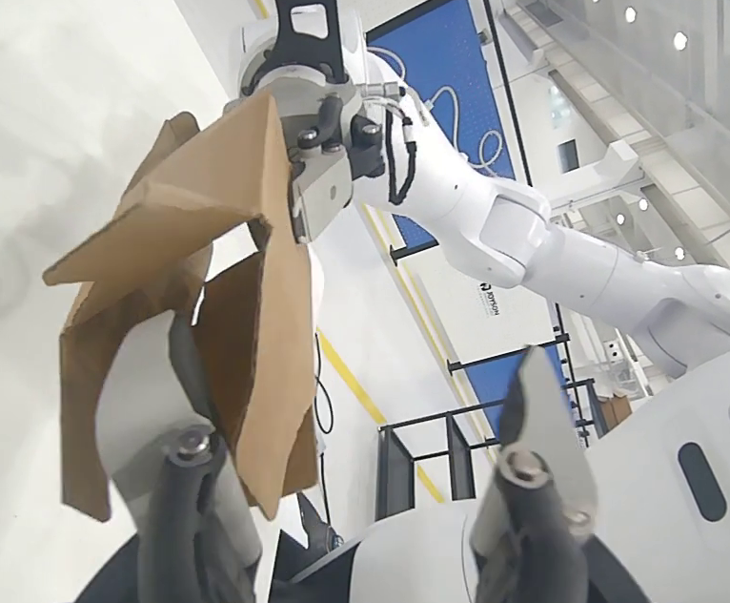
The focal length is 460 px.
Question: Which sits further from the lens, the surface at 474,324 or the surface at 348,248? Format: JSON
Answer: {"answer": "surface at 474,324"}

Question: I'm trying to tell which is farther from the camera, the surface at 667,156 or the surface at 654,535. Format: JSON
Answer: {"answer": "surface at 667,156"}

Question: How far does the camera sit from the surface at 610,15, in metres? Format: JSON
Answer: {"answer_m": 5.58}

